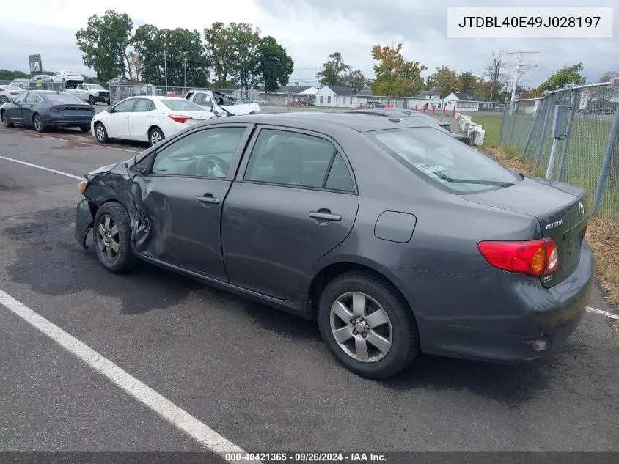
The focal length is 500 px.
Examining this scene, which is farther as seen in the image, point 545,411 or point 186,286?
point 186,286

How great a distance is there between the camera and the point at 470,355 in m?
2.82

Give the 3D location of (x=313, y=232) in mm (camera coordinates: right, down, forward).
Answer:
(26, 0, 3221)

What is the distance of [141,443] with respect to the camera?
8.49 ft

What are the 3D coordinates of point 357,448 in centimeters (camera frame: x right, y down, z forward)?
(25, 112, 259)

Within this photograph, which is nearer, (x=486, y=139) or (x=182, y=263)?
(x=182, y=263)

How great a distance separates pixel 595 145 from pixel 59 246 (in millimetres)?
8092

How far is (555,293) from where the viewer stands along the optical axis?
9.11 ft

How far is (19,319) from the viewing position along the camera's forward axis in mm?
3871

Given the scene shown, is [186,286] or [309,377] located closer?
[309,377]

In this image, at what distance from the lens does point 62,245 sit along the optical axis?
18.7 ft

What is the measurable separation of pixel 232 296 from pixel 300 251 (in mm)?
1408

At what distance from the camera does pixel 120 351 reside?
3466 millimetres

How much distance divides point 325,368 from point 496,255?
4.50ft

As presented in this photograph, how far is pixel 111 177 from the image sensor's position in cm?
471

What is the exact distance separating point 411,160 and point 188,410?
2047 millimetres

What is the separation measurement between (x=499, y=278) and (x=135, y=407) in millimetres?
2143

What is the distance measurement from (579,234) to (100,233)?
411 centimetres

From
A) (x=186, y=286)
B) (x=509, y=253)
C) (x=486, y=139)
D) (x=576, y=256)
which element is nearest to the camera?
(x=509, y=253)

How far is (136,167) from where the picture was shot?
4.56 meters

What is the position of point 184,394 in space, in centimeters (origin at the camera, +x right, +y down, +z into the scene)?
(-75, 98, 301)

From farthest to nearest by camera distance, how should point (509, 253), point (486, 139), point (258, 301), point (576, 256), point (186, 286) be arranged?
point (486, 139), point (186, 286), point (258, 301), point (576, 256), point (509, 253)

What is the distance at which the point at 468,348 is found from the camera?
2.80 meters
